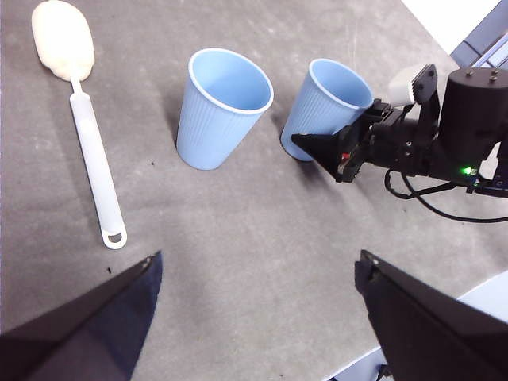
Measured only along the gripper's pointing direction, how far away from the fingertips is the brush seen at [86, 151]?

0.210 meters

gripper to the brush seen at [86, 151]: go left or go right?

left

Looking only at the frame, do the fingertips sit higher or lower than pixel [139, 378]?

higher

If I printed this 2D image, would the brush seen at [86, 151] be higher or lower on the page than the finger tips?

higher

